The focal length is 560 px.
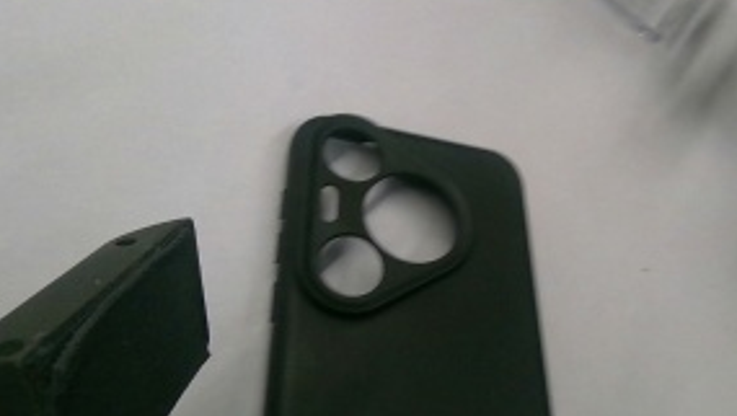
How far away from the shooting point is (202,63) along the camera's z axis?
184 mm

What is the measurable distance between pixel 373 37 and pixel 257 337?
120mm

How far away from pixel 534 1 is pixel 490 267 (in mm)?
148

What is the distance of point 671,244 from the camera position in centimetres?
20.6

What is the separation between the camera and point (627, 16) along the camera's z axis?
0.887 ft

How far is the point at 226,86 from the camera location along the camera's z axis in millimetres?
182

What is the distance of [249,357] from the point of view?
0.144m

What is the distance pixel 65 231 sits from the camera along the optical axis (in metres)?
0.147

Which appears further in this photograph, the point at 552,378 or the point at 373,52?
the point at 373,52

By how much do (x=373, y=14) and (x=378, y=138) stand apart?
0.067 meters

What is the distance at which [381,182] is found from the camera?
0.174 m

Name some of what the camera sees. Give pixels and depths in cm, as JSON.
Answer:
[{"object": "case", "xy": [404, 357], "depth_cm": 14.3}]

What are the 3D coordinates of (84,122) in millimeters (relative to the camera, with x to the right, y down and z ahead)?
(-78, -23, 163)

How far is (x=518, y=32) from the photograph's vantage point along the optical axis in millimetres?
239

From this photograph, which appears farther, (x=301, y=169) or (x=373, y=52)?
(x=373, y=52)

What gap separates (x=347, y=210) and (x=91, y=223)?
0.065 m

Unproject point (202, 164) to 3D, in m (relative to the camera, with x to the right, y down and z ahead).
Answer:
(-0.047, -0.012, 0.166)

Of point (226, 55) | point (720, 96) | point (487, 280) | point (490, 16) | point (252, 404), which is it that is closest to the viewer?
point (252, 404)
